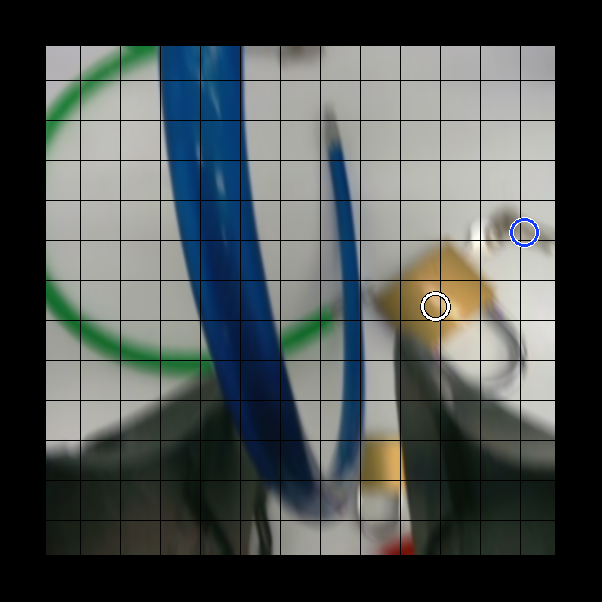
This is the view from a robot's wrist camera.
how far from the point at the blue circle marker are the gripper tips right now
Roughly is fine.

10 inches

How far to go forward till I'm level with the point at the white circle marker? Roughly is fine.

4 inches

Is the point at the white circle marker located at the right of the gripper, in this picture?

yes

